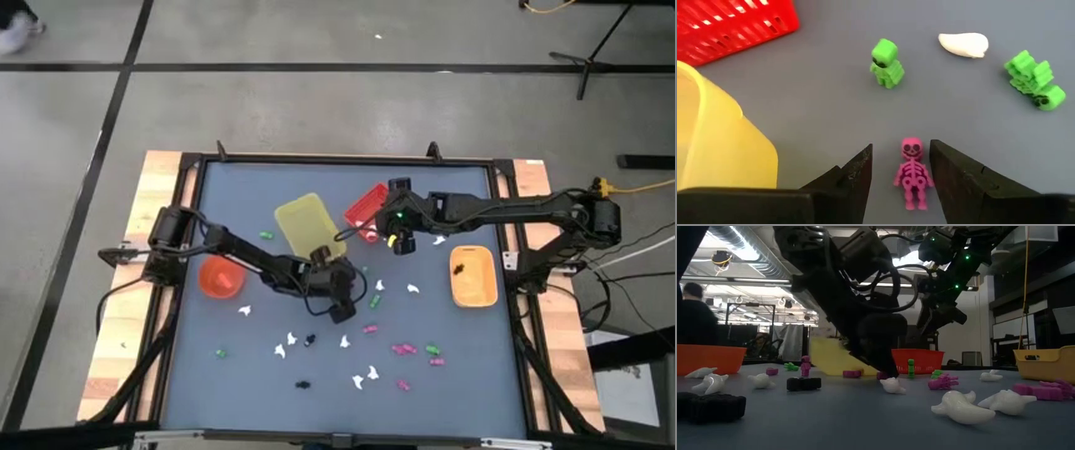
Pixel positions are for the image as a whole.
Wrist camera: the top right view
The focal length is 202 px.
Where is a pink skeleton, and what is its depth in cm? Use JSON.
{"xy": [913, 173], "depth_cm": 9.8}
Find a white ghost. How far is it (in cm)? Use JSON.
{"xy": [962, 45], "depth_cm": 12.3}
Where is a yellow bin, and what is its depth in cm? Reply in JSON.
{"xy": [714, 143], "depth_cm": 6.6}
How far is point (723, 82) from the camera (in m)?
0.14
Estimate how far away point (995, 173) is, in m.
0.07
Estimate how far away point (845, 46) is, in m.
0.14
